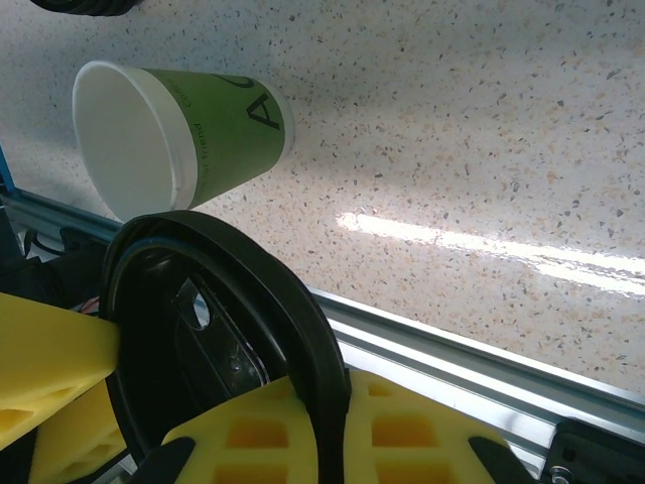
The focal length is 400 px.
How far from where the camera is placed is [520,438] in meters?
0.258

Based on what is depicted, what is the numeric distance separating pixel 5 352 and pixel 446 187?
0.207 meters

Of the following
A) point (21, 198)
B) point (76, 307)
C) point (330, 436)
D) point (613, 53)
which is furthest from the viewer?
point (21, 198)

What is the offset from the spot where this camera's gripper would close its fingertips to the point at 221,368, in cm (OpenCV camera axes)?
(-3.2, 0.1, 2.2)

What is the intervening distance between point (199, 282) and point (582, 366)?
0.713 feet

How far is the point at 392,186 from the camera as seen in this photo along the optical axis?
24.5 centimetres

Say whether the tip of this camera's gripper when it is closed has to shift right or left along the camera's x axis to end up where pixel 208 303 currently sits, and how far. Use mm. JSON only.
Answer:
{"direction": "left", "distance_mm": 34}

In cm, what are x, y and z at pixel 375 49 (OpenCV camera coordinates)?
(2.9, -11.0, 22.1)

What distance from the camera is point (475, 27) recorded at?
0.623 ft

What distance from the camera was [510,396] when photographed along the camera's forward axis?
0.823 ft

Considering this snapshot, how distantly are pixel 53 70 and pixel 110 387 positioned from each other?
440 mm

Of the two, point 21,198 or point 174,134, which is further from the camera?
point 21,198

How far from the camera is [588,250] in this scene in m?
0.196

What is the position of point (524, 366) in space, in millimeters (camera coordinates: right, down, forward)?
(124, 74, 241)

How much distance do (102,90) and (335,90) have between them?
129 mm

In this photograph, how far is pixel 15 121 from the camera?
521 mm

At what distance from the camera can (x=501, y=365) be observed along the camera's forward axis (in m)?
0.252

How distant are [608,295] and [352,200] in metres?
0.153

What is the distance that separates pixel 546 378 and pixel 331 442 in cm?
21.6

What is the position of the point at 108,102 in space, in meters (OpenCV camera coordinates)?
(-0.110, -0.073, 0.199)

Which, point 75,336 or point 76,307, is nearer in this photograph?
point 75,336

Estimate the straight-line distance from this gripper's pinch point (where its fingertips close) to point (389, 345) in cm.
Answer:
20.6

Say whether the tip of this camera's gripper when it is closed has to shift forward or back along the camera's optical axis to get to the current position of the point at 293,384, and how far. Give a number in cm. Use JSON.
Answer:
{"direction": "back", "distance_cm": 1.7}

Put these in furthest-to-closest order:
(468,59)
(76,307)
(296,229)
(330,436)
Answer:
(76,307), (296,229), (468,59), (330,436)

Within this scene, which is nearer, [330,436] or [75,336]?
[330,436]

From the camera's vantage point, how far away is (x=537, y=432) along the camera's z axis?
24.9 centimetres

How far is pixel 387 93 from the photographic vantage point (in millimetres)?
226
